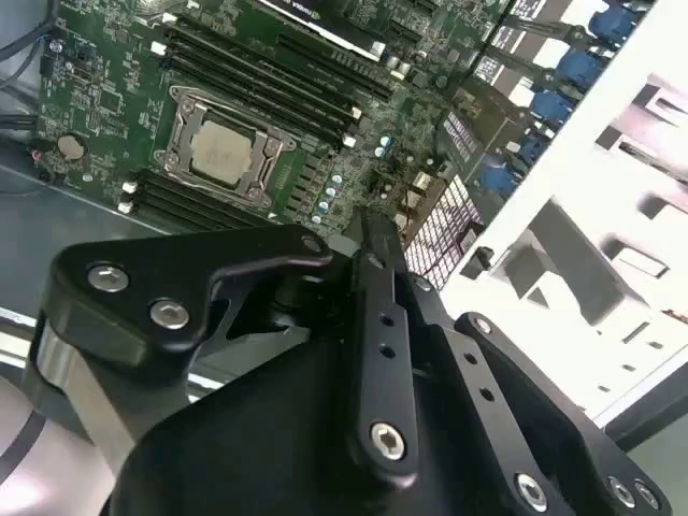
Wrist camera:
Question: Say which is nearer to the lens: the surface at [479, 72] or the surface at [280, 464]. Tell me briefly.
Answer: The surface at [280, 464].

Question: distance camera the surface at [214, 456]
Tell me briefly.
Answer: About 5.9 centimeters.

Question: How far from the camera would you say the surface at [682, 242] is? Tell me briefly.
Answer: Depth: 38.3 centimeters.

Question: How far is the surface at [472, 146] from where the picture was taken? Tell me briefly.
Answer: 24.4 centimeters.

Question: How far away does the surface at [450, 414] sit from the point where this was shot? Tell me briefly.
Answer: It's 8.4 centimeters away.

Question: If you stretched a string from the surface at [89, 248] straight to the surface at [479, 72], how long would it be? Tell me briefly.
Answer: I get 28.2 centimeters.

